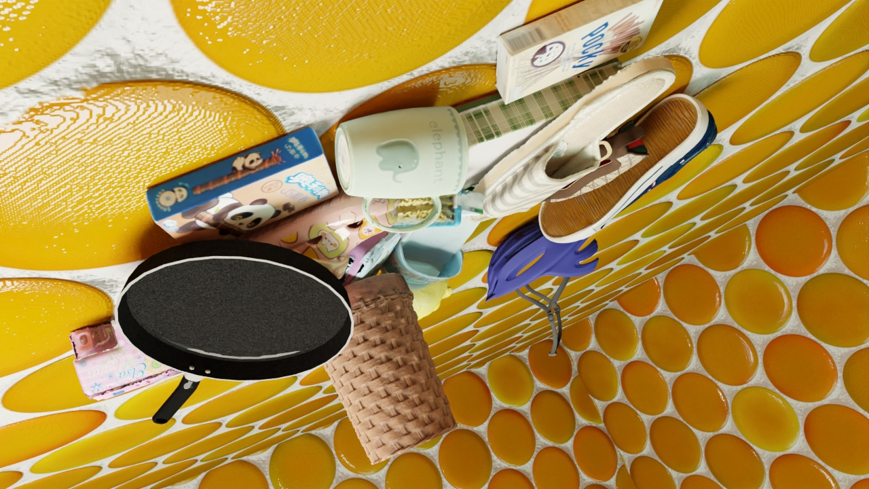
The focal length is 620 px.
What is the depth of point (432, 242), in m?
0.80
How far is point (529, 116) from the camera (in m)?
0.65
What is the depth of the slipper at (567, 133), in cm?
65.1
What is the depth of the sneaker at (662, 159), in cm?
92.1
